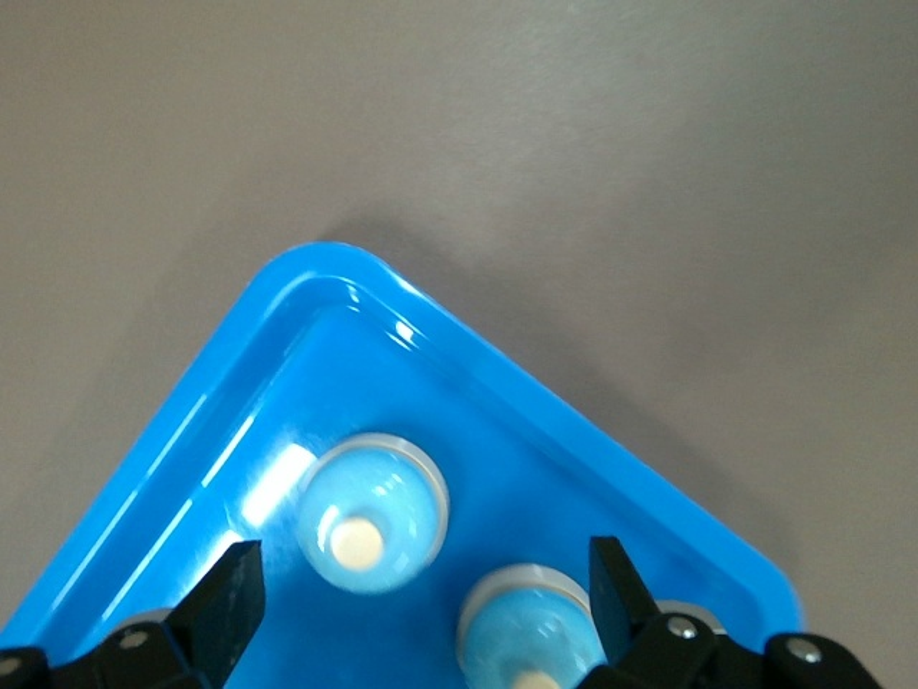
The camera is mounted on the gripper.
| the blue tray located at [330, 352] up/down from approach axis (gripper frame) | 4.8 centimeters up. |
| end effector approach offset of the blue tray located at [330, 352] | 8.4 centimeters. |
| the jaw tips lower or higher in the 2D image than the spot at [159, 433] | Lower. |
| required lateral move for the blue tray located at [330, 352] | Left. |
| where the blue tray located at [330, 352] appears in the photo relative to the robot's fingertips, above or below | Above. |
